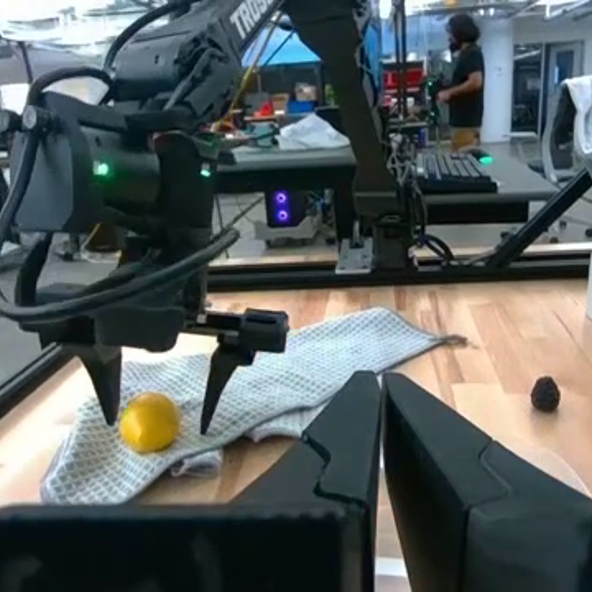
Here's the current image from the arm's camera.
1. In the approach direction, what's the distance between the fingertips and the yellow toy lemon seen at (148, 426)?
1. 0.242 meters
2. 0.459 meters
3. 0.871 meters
1. 0.242 meters
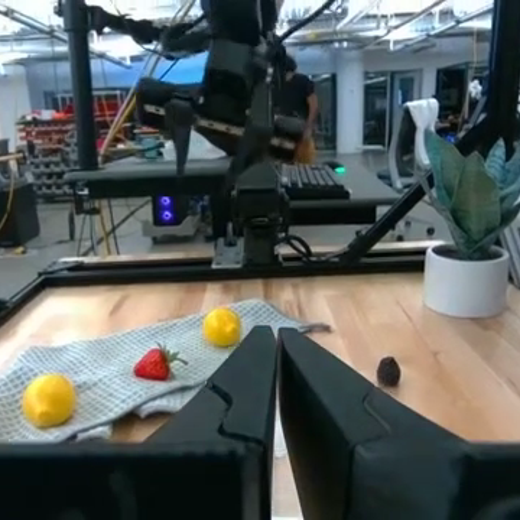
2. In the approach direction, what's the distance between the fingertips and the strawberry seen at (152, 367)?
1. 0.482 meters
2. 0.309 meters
2. 0.309 meters
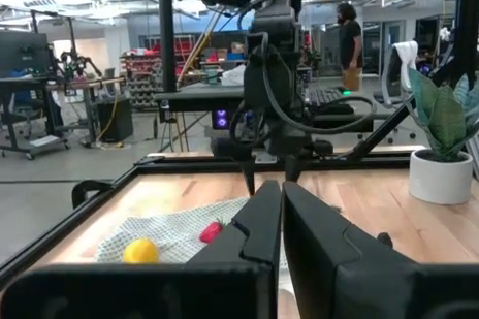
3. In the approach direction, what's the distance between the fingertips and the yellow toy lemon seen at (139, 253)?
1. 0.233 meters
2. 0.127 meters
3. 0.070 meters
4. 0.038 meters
1. 0.233 meters
